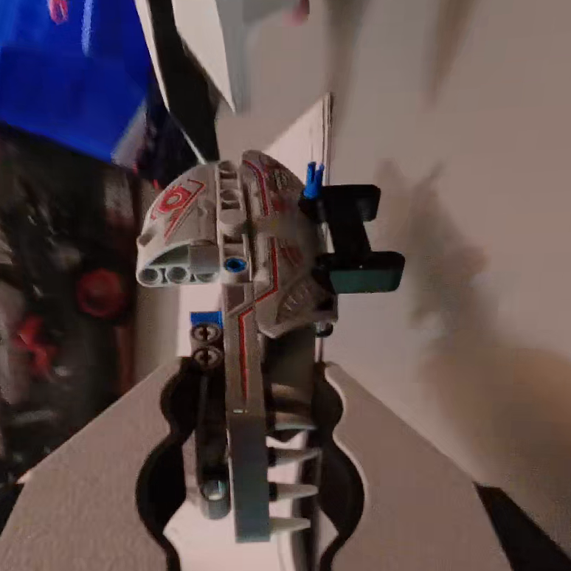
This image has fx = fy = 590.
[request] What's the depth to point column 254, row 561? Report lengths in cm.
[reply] About 21.0 centimeters.
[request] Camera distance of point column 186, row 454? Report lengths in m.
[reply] About 0.137 meters.
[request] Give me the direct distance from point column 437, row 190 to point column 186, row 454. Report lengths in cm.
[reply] About 11.2 centimeters.
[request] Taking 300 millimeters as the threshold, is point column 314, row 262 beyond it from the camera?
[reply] No.
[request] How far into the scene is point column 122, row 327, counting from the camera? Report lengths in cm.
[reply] About 39.0 centimeters.
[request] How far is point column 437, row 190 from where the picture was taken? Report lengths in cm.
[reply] About 19.5 centimeters.
